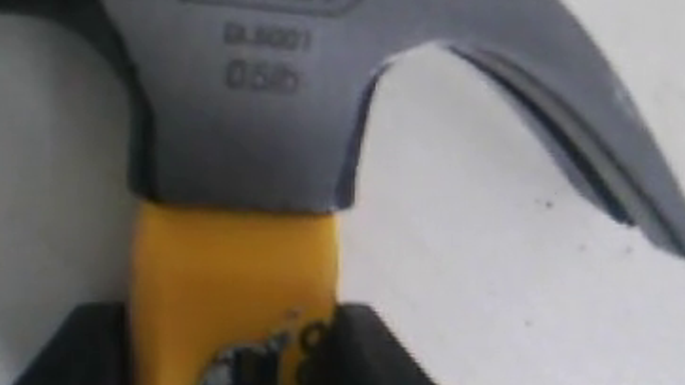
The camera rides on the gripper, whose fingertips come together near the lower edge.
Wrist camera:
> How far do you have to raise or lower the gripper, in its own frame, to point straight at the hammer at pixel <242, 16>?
Viewed through the wrist-mounted camera, the hammer at pixel <242, 16> is displaced vertically from the gripper's boresight by 48mm up.
